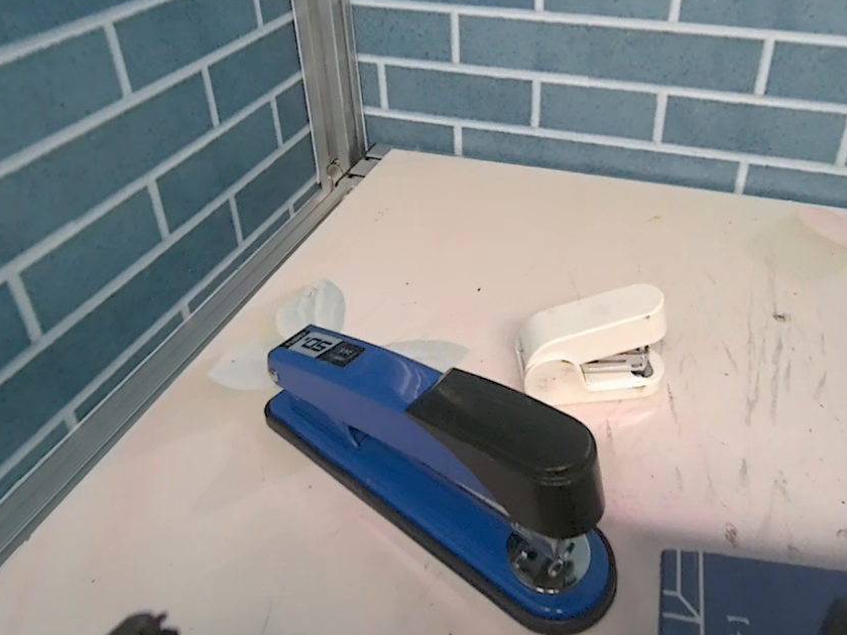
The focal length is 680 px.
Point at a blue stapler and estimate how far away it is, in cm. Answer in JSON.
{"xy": [463, 458], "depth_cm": 21.4}
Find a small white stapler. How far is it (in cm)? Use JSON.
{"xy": [591, 340], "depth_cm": 28.3}
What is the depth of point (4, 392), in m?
0.307
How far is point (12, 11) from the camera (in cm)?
28.8
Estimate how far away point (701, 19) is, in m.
0.448
